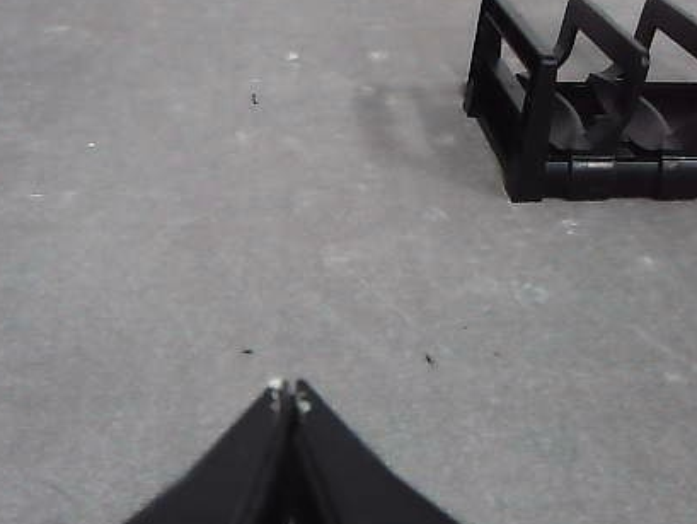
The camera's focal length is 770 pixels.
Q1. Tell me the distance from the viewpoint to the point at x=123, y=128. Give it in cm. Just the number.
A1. 46.0

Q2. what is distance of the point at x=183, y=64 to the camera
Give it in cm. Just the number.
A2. 54.7

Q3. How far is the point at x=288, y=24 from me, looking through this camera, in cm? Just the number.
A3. 62.8

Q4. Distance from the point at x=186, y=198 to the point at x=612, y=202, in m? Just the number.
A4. 0.227

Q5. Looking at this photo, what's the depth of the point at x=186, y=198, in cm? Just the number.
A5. 40.0

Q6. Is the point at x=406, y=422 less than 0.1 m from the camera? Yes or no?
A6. no

